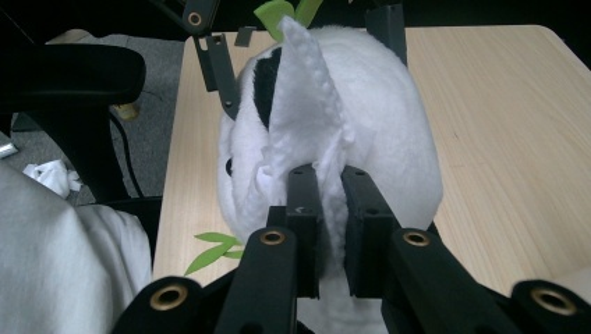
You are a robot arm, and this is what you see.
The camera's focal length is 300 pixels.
what depth is the white wipe @ (x=303, y=89) at
Tell me briefly. -> I'd say 88 mm.
Along the viewing direction, how far away is the spot at (x=89, y=253)? Tell me briefly. -> Looks like 329 mm.
At what distance from the camera does the spot at (x=151, y=28) appear? Tell me briefly. -> About 1175 mm.
What's the as-the-crow-flies distance from the spot at (x=569, y=279) to the white wipe @ (x=303, y=89)? Tell me briefly. -> Somewhere around 287 mm.
